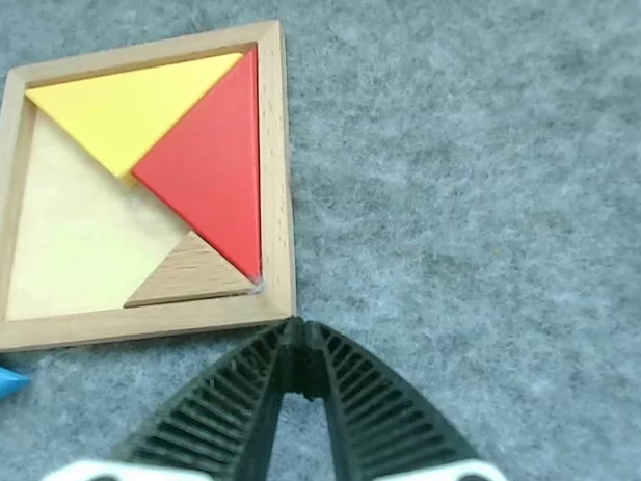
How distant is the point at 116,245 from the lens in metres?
0.171

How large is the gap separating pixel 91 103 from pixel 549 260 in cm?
17.4

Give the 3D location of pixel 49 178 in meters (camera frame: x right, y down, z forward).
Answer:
(-0.106, -0.024, 0.187)

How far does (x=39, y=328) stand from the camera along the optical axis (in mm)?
162

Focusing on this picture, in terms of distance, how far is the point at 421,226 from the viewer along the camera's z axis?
0.151 m

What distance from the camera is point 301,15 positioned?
0.190 meters

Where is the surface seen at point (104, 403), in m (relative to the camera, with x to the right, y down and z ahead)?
(-0.071, 0.053, 0.156)

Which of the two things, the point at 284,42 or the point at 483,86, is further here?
the point at 284,42

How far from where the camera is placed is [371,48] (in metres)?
0.178

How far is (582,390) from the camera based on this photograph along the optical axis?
12.8 centimetres

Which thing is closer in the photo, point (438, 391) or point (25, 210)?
point (438, 391)

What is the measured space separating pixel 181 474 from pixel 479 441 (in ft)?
0.284

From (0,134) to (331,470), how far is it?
179 mm

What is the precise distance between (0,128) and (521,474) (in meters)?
0.223

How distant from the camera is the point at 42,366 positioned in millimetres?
165

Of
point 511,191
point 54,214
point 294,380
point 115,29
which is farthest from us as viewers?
point 115,29

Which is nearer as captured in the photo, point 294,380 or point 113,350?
point 294,380

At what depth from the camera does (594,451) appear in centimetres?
12.3

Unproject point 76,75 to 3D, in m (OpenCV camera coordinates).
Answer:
(-0.099, -0.067, 0.194)

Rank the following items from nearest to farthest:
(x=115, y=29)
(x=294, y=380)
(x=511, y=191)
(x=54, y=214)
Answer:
(x=294, y=380) < (x=511, y=191) < (x=54, y=214) < (x=115, y=29)

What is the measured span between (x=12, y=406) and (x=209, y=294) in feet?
0.263

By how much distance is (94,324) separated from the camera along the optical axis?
158mm

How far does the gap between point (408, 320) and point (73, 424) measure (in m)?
0.115
